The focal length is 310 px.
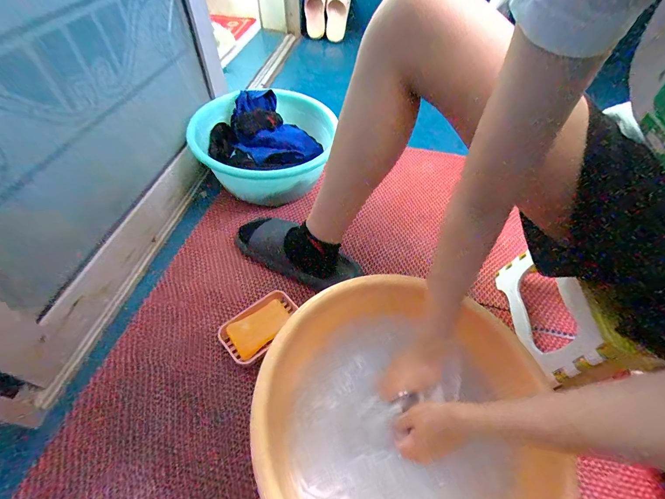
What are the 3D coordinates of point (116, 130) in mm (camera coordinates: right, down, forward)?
(-355, -195, 517)

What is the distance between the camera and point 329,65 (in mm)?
1225

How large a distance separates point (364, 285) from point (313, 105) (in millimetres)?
522

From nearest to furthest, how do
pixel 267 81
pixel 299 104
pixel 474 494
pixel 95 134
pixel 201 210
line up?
1. pixel 474 494
2. pixel 95 134
3. pixel 201 210
4. pixel 299 104
5. pixel 267 81

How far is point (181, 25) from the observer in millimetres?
618

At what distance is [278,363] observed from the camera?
0.423 m

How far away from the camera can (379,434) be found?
41.9cm

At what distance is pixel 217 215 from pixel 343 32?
104.8 centimetres

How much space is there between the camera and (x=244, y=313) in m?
0.538

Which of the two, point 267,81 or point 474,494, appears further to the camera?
point 267,81

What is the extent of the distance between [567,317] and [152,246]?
78.2 cm

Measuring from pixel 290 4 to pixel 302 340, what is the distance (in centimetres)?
132.1

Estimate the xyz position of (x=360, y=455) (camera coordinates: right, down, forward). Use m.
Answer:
(0.036, 0.266, 0.406)

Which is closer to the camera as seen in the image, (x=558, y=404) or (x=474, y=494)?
(x=558, y=404)

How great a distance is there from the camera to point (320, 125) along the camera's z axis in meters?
0.789

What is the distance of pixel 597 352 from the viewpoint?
39.9 centimetres

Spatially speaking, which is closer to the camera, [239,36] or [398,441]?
[398,441]

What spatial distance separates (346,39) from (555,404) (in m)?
1.428

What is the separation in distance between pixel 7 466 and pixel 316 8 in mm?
1394

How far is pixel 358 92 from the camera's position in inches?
17.67

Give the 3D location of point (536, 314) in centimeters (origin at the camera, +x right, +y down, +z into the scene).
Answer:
(38.7, 12.4, 59.7)

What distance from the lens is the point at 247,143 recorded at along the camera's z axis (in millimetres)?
708

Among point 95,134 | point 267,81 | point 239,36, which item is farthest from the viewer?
point 239,36
